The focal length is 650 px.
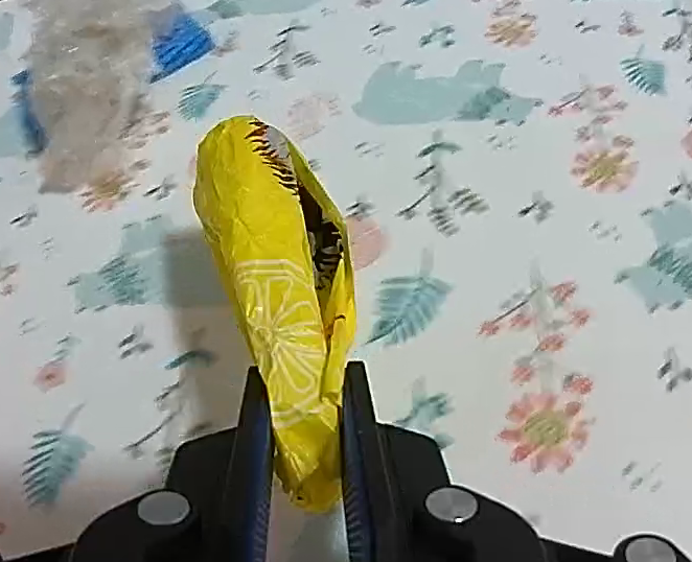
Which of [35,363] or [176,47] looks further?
[176,47]

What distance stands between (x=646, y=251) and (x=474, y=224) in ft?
0.170

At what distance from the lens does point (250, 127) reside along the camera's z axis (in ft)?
0.488

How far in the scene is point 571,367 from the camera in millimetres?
153

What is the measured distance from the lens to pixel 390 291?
0.176m

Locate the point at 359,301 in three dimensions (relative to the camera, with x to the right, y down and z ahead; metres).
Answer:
(0.004, 0.006, 0.176)

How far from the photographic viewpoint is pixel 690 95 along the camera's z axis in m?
0.206

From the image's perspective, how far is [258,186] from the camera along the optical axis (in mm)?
138

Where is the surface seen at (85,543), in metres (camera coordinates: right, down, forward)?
(-0.032, 0.033, 0.071)

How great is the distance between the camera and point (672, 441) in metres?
0.136

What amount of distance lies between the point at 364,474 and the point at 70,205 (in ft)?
0.572

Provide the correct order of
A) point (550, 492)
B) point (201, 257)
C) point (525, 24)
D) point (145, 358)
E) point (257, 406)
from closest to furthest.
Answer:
point (257, 406) → point (550, 492) → point (145, 358) → point (201, 257) → point (525, 24)

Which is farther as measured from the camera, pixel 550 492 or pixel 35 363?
pixel 35 363

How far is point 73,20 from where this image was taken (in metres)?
0.217

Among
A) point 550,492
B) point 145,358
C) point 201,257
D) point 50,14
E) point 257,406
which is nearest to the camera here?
point 257,406

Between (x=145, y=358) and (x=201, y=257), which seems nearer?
(x=145, y=358)

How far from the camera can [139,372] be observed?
171 millimetres

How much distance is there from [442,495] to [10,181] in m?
0.223

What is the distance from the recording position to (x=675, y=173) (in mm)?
185

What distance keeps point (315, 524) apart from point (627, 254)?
11.1 cm

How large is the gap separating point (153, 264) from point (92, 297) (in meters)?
0.022

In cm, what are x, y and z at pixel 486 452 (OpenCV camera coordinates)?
(3.3, 4.0, 14.3)

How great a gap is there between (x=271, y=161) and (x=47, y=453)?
99mm
